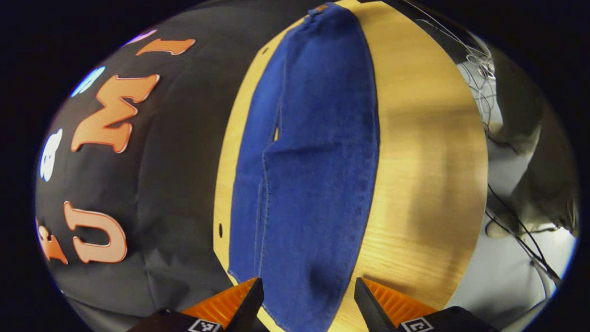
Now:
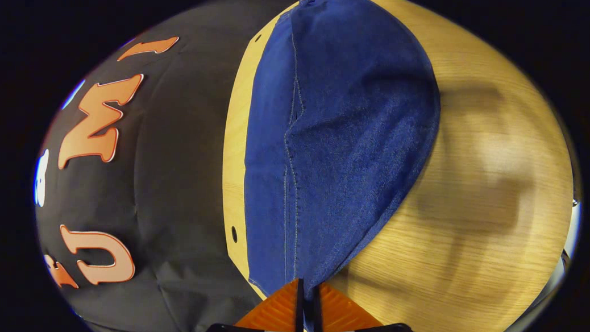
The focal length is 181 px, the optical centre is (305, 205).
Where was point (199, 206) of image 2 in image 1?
[194, 202]
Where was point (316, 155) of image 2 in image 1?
[281, 170]
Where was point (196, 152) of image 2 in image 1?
[198, 154]
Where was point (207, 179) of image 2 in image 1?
[204, 179]
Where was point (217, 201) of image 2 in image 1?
[210, 200]
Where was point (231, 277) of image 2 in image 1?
[213, 268]
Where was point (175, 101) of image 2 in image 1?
[185, 105]
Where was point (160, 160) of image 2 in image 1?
[165, 157]
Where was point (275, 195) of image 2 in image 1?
[254, 198]
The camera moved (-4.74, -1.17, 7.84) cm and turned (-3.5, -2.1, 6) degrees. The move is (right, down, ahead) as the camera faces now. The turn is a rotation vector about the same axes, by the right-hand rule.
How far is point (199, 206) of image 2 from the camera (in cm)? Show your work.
Same point in image 1: (194, 202)
Lens distortion: too large to triangulate
Depth ≈ 61.6 cm
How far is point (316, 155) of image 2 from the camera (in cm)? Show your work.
Same point in image 1: (281, 170)
Lens distortion: too large to triangulate
Depth ≈ 19.8 cm
